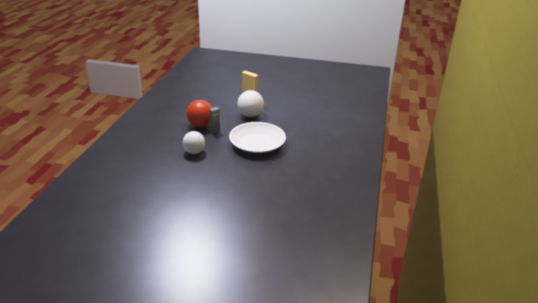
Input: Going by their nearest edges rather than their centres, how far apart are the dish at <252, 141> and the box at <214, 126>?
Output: Roughly 3 cm.
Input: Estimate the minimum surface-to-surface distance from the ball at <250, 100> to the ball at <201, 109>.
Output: Roughly 6 cm.
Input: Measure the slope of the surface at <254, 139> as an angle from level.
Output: Roughly 0 degrees.
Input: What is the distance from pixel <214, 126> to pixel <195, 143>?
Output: Roughly 10 cm.
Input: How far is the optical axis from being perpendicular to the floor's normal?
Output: Roughly 33 degrees.
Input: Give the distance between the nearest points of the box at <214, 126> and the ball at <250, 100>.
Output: Roughly 6 cm.
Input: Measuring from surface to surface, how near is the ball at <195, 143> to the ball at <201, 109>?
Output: Roughly 6 cm.
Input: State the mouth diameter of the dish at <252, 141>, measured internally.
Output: Roughly 10 cm.
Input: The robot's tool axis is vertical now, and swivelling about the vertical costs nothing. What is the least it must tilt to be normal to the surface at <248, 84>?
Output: Roughly 90 degrees.
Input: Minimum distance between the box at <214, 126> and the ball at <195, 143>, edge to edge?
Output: Roughly 6 cm.
